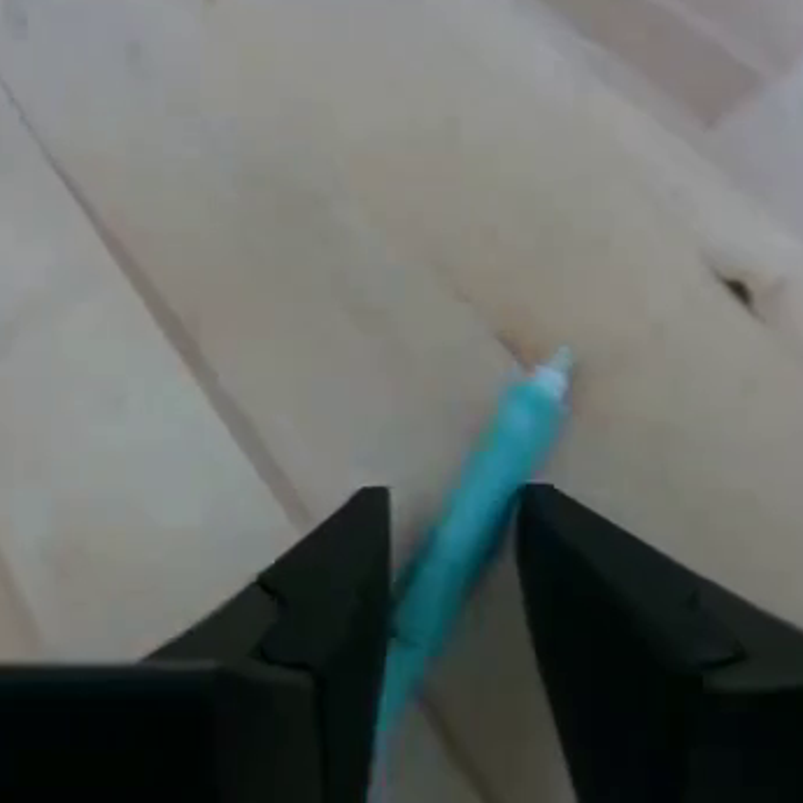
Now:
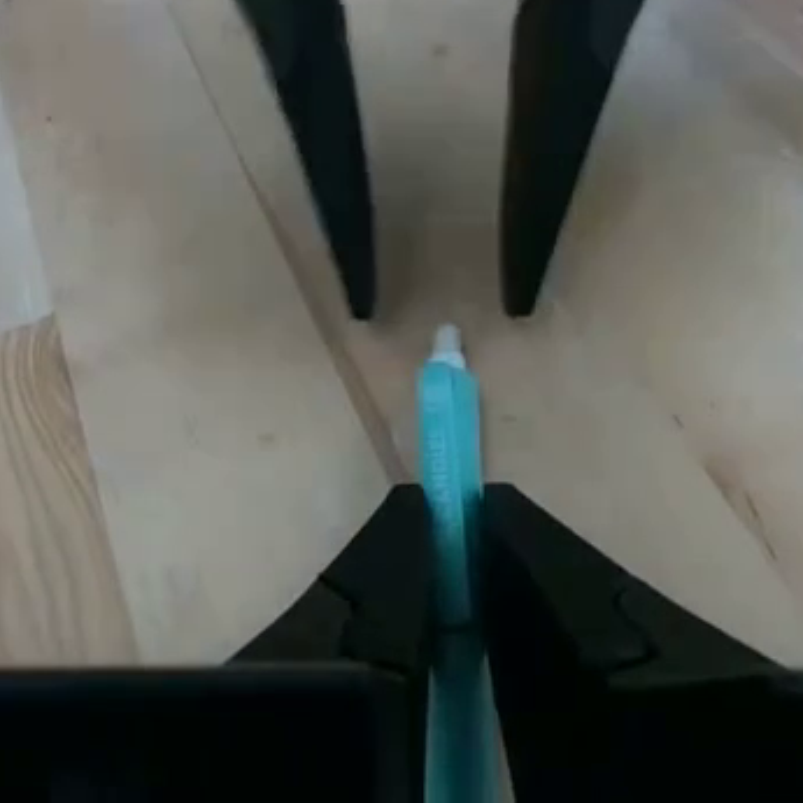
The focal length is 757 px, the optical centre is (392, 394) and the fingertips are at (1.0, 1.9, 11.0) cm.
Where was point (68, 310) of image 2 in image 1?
out of view
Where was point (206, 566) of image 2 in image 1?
[87, 536]
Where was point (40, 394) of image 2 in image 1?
out of view
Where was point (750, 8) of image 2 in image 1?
out of view
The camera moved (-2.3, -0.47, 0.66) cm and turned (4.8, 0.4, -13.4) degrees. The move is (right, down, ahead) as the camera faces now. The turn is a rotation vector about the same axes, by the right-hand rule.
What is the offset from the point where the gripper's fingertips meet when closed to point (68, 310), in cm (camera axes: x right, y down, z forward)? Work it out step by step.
Same point in image 1: out of view, so can't triangulate
Depth ≈ 9.9 cm
Right of the camera = (x - centre x) · depth / focal length = (68 - 392) · 9.9 / 757 = -4.2 cm
Down from the camera = (y - centre y) · depth / focal length = (310 - 394) · 9.9 / 757 = -1.1 cm
From the fingertips = (right, down, depth) - fingertips = (-4.2, -1.1, 9.9) - (1.0, 1.9, 11.0) = (-5.2, -3.0, -1.1) cm
If I closed now, would that point be between the fingertips? no
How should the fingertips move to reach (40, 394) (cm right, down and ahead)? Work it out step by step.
Same point in image 1: out of view, so can't triangulate
Depth ≈ 9.5 cm
Right of the camera = (x - centre x) · depth / focal length = (40 - 392) · 9.5 / 757 = -4.4 cm
Down from the camera = (y - centre y) · depth / focal length = (394 - 394) · 9.5 / 757 = 0.0 cm
From the fingertips = (right, down, depth) - fingertips = (-4.4, 0.0, 9.5) - (1.0, 1.9, 11.0) = (-5.4, -1.9, -1.5) cm
If I closed now, would that point be between the fingertips? no
